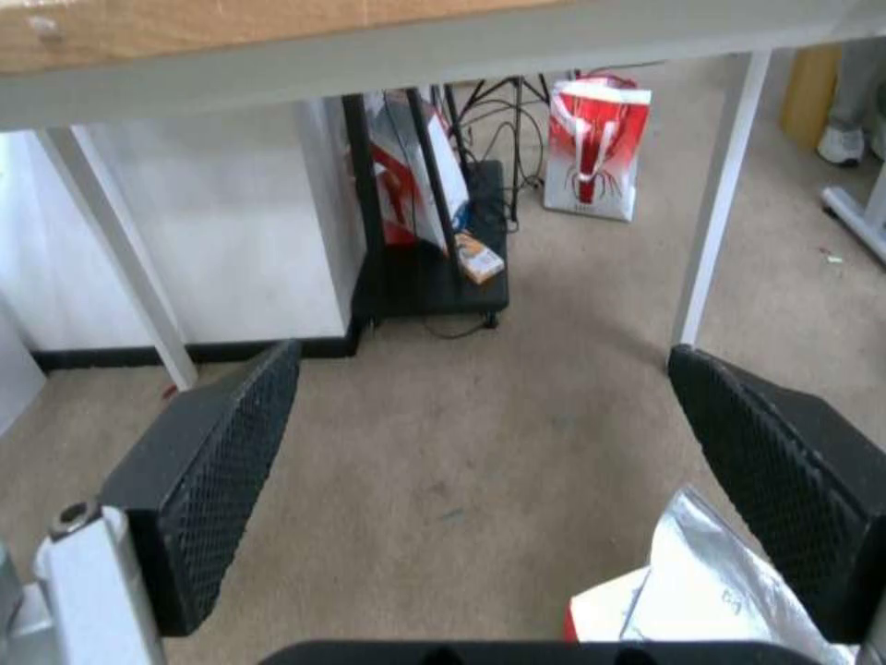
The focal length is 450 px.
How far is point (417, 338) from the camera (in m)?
1.193
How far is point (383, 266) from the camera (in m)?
1.171
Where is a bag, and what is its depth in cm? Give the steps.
Pixel: (598, 112)
Edge pixels: (549, 137), (637, 151)
Apparent span = sqrt((637 - 549)^2 + (151 - 137)^2) = 89 px
True span ≈ 26.4 cm
Distance from the camera = focal length * true span / apparent span = 450 * 26.4 / 89 = 133.5 cm
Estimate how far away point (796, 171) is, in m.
1.555
